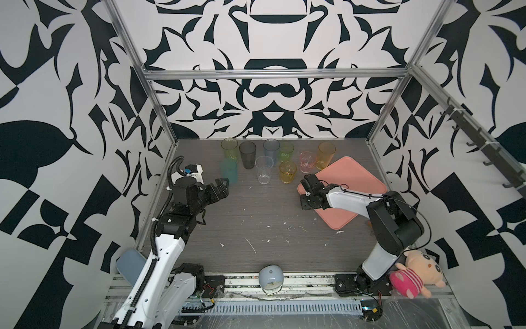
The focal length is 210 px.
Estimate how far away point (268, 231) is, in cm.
89.1
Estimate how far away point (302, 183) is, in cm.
80.8
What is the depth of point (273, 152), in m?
1.05
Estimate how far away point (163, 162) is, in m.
1.19
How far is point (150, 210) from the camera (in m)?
1.01
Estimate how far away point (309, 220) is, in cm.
91.9
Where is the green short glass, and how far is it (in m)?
(286, 149), 1.074 m
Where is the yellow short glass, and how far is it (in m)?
(287, 169), 1.046 m
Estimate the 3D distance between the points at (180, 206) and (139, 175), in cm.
52.7
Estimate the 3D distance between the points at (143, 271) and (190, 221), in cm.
14.3
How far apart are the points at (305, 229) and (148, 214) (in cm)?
73.9
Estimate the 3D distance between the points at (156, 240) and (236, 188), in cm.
54.4
